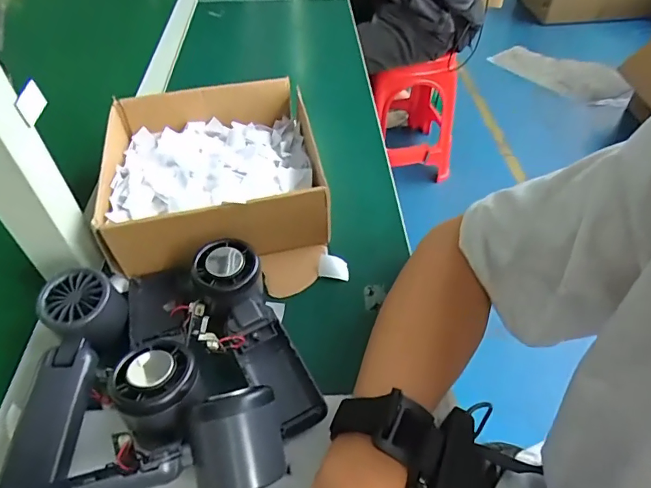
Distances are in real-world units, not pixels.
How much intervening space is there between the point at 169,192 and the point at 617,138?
2.220 meters

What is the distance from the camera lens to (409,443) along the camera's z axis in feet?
0.863

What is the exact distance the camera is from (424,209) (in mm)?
1710

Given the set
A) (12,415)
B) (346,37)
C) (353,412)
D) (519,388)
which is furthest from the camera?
(346,37)

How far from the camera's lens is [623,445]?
0.273 metres

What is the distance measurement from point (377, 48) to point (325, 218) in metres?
1.005

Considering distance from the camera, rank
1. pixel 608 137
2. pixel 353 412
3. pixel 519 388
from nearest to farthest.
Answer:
pixel 353 412
pixel 519 388
pixel 608 137

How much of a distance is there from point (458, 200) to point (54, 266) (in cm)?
153.1

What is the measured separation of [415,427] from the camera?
0.882 feet

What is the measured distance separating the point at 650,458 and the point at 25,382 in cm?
42.0

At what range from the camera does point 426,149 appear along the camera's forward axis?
157.0cm

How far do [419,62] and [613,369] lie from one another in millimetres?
1222

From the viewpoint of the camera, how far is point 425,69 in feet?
4.488

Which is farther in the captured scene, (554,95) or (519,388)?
(554,95)

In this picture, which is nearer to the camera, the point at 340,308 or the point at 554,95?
the point at 340,308

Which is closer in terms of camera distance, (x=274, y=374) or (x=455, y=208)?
(x=274, y=374)

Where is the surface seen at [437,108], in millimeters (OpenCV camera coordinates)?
(426, -515, 1750)

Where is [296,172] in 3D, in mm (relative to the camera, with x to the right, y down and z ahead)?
(-30, -72, 461)

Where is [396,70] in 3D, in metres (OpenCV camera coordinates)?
(0.210, -0.513, 1.356)

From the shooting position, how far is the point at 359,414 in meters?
0.282

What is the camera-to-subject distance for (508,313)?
336mm

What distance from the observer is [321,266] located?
1.407ft

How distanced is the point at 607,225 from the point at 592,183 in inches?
1.02
